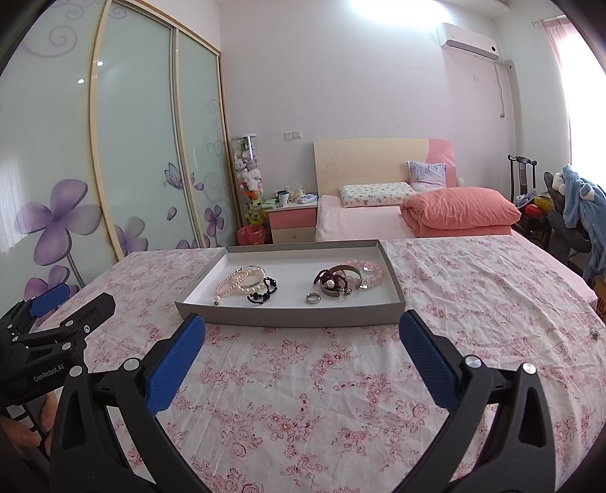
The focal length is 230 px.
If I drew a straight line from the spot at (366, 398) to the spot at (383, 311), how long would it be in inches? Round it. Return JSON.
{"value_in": 4}
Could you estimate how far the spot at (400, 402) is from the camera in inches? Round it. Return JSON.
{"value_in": 7}
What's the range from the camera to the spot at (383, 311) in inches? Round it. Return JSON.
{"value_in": 11}
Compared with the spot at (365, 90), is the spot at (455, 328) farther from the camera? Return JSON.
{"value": false}
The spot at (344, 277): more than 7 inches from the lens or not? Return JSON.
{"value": true}
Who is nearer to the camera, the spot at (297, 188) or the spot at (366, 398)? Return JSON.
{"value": "spot at (366, 398)"}
